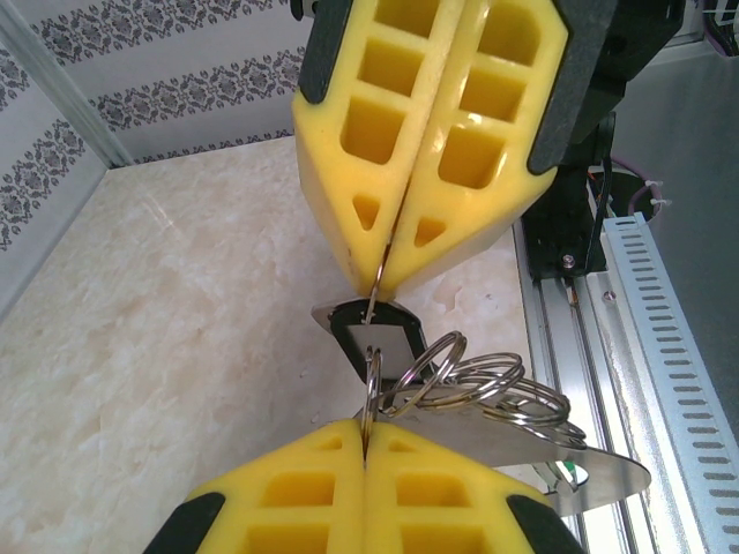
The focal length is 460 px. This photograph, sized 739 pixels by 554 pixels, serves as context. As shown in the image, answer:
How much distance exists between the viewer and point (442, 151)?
0.09m

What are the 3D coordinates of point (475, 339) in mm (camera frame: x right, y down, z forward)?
(106, 55, 426)

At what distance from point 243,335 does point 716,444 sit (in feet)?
1.42

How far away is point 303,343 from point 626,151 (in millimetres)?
431

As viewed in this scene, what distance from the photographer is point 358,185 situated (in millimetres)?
85

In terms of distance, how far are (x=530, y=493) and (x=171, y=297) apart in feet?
1.90

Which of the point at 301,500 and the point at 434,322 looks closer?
the point at 301,500

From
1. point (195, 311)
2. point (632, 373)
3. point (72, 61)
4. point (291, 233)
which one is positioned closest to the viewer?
point (632, 373)

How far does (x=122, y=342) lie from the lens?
551 mm

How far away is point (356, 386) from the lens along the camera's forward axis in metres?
0.43

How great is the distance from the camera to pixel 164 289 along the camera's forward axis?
59.2 centimetres

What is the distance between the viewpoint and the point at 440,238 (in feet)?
0.28

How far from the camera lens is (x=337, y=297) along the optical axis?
1.656ft

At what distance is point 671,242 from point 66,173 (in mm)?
931

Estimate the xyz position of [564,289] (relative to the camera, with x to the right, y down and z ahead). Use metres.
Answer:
(0.195, 0.008, 0.436)

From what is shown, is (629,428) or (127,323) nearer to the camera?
(629,428)

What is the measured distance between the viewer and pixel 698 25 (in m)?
0.61

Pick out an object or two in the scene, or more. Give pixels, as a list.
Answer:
- key (370, 337)
